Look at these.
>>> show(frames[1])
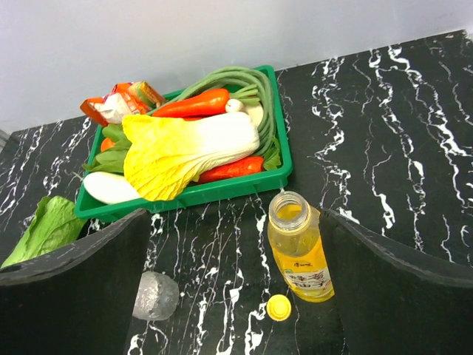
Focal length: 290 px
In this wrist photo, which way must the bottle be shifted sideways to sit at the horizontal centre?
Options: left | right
right
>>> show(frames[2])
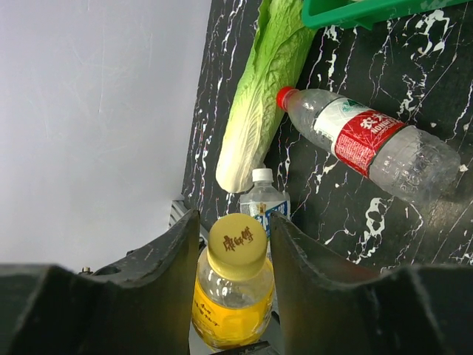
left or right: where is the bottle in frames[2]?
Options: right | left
right
